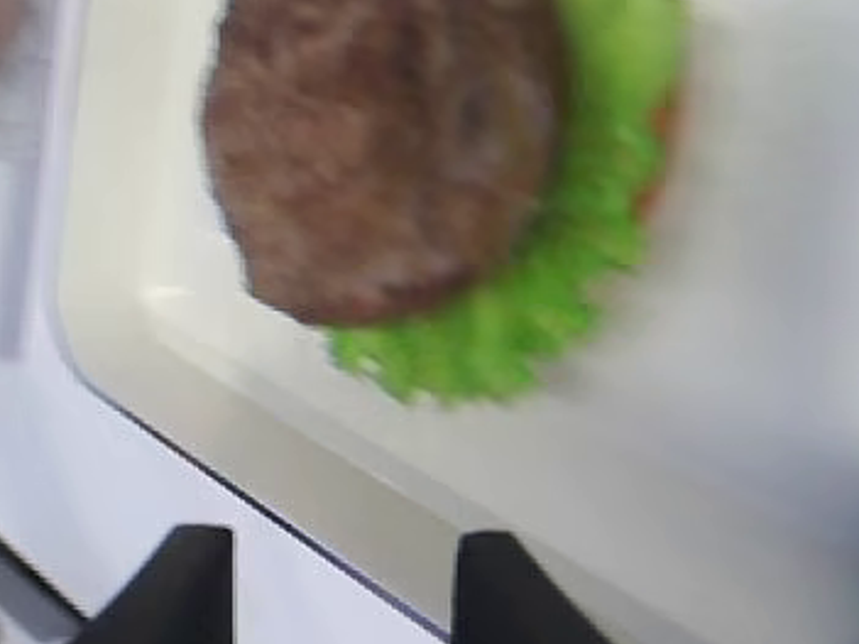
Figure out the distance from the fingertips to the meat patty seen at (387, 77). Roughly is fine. 0.12 meters
